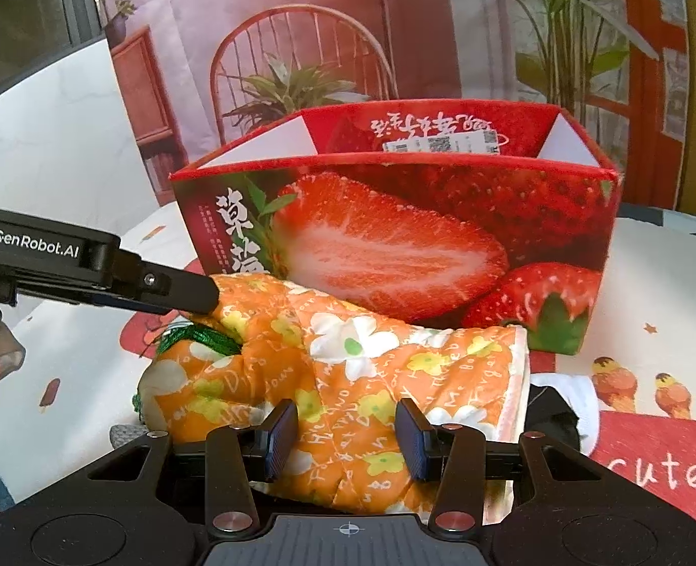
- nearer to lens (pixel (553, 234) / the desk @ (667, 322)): pixel (553, 234)
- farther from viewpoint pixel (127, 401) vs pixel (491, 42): pixel (491, 42)
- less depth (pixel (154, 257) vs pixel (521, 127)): pixel (521, 127)
